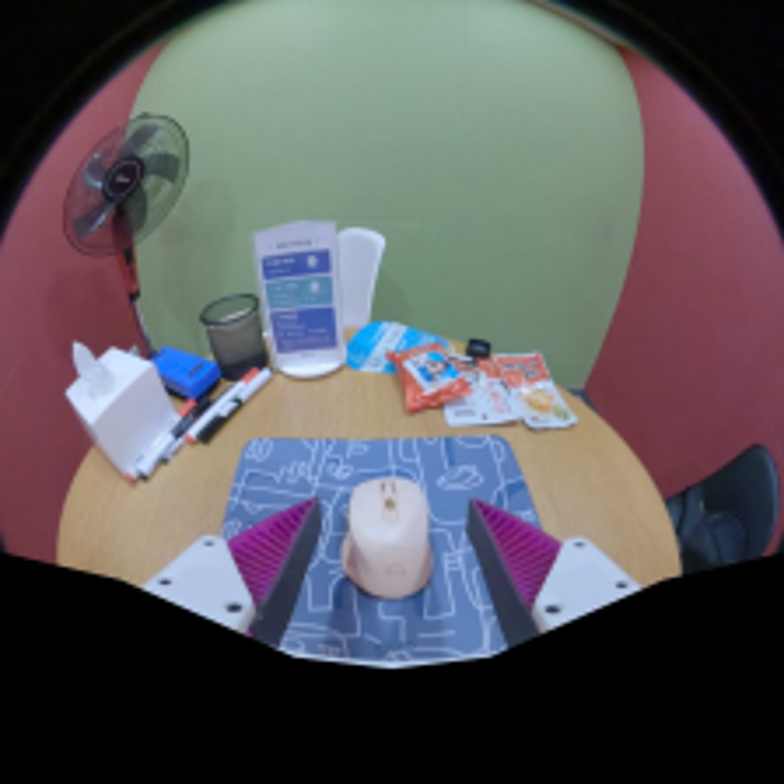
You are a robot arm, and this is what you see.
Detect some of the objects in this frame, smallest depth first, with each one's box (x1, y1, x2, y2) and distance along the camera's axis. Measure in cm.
1. blue patterned mat: [224, 438, 539, 665]; 18.8 cm
2. beige plastic device: [343, 476, 434, 598]; 19.8 cm
3. marker pen: [196, 368, 273, 444]; 33.5 cm
4. white sign stand: [256, 220, 346, 378]; 33.8 cm
5. blue whiteboard eraser: [154, 346, 220, 399]; 34.2 cm
6. marker pen: [186, 368, 259, 444]; 35.7 cm
7. orange snack packet: [385, 343, 472, 413]; 38.8 cm
8. small black object: [466, 340, 490, 360]; 46.6 cm
9. blue plastic packet: [346, 322, 452, 374]; 47.3 cm

